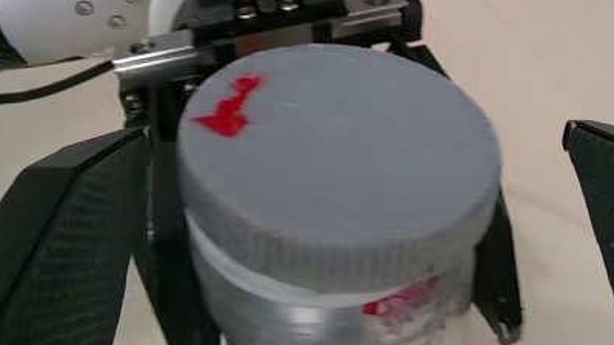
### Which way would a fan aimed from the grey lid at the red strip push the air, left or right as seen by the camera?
left

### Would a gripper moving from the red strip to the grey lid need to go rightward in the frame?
yes

